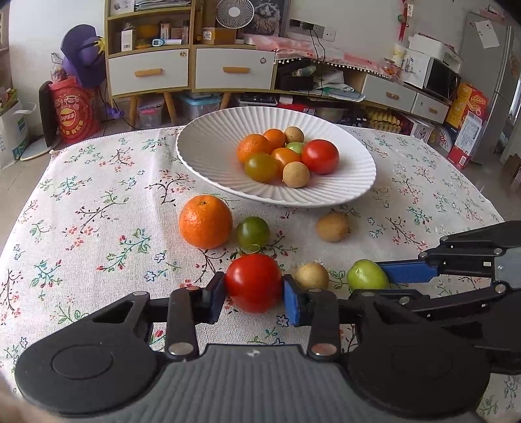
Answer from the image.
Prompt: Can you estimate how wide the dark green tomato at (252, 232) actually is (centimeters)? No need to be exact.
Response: About 3 cm across.

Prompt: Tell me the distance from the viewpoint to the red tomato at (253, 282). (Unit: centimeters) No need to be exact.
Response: Depth: 14 cm.

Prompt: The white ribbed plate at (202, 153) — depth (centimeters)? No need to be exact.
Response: Somewhere near 23 cm.

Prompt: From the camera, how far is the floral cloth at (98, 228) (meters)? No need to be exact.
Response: Somewhere near 0.19 m.

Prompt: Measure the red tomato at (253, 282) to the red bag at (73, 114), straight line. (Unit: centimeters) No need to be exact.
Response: Roughly 124 cm in a straight line.

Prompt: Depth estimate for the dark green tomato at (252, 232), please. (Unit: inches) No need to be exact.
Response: 7 in, roughly.

